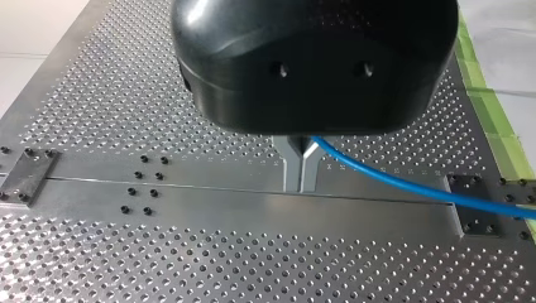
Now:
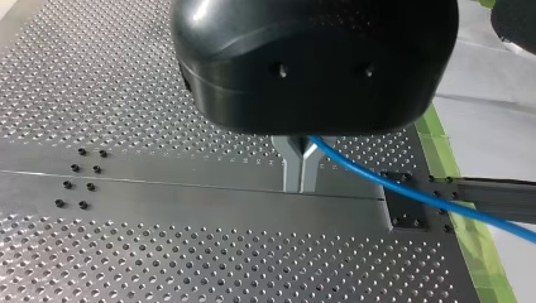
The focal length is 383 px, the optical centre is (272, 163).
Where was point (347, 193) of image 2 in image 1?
[411, 198]
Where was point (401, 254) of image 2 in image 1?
[474, 263]
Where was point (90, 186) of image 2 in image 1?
[153, 192]
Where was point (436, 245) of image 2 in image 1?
[513, 253]
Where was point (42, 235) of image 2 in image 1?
[109, 241]
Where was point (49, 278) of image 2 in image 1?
[118, 283]
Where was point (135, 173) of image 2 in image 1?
[195, 179]
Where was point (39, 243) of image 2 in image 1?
[107, 248]
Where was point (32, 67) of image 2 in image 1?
[94, 78]
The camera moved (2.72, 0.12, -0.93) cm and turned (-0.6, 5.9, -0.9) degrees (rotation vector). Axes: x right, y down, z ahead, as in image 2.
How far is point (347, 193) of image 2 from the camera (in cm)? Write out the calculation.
Match in image 1: (411, 198)
Lens distortion: small
With the camera's turn undone = (411, 198) rotated by (0.6, -5.9, 0.9) degrees = (367, 195)
Shift in x = 367 − 347 = 20 px
Pixels from centre = 367 − 272 = 95 px
Depth = (focal length × move right − pixels from centre × move ahead) ÷ shift = (383 × 2.72 − 95 × (-0.93)) ÷ 20 = (1041.76 − (-88.35)) ÷ 20 = 1130.11 ÷ 20 = 56.5 cm
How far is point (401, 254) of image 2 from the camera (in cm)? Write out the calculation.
Match in image 1: (474, 263)
Lens distortion: small
With the camera's turn undone = (474, 263) rotated by (0.6, -5.9, 0.9) degrees = (424, 257)
Shift in x = 424 − 401 = 23 px
Pixels from centre = 424 − 272 = 152 px
Depth = (focal length × move right − pixels from centre × move ahead) ÷ shift = (383 × 2.72 − 152 × (-0.93)) ÷ 23 = (1041.76 − (-141.36)) ÷ 23 = 1183.12 ÷ 23 = 51.4 cm
